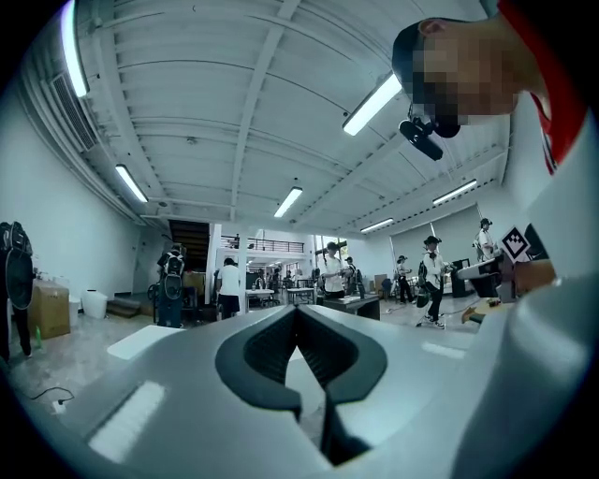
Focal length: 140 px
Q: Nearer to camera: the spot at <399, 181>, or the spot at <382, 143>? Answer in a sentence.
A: That's the spot at <382, 143>.
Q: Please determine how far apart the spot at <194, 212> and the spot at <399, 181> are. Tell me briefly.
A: Around 5.24 m.
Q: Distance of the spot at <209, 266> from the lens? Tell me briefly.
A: Approximately 3.59 m.
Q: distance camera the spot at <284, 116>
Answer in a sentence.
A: I'd say 1.43 m.
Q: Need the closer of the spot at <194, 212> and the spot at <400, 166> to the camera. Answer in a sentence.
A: The spot at <400, 166> is closest.
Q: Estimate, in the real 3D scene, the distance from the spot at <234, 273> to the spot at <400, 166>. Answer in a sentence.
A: My estimate is 4.02 m.
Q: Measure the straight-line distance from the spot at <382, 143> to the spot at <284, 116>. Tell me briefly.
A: Just about 1.50 m.
